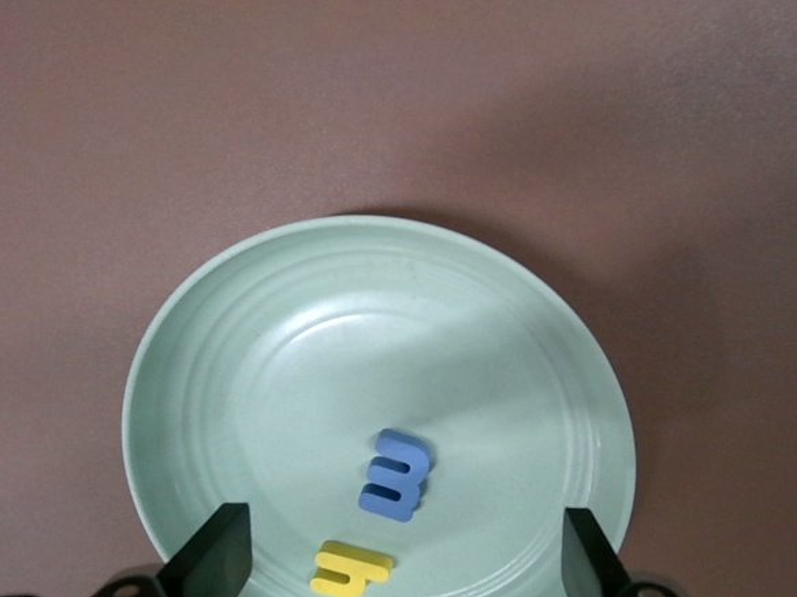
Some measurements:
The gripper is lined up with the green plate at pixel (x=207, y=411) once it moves 89 millimetres left and 24 millimetres up.
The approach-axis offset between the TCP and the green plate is 61 millimetres.
